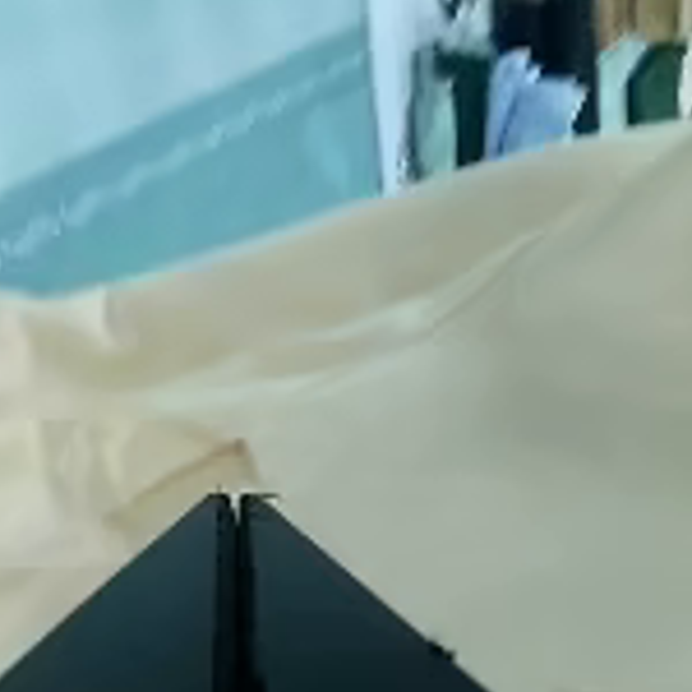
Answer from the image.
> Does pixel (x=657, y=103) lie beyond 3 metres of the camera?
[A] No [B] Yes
A
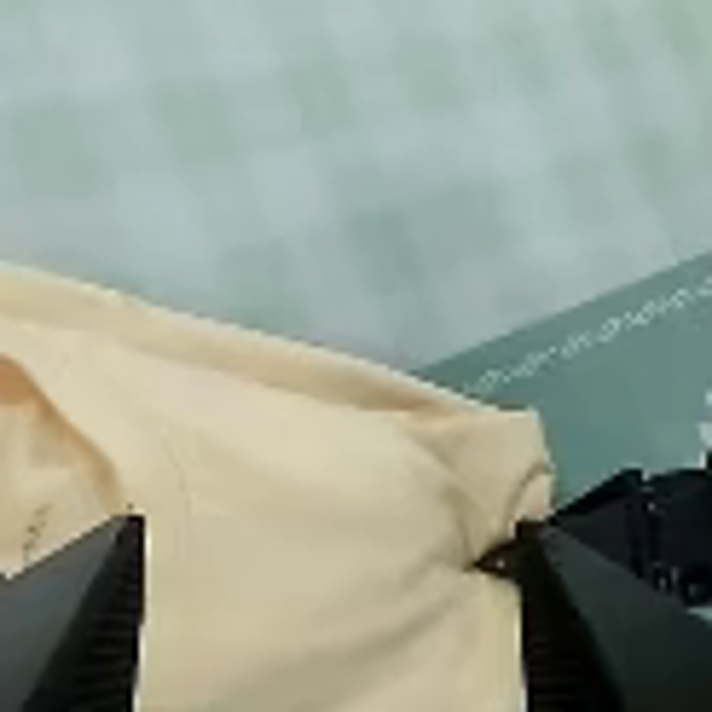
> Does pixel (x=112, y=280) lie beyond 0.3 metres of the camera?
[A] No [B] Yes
B
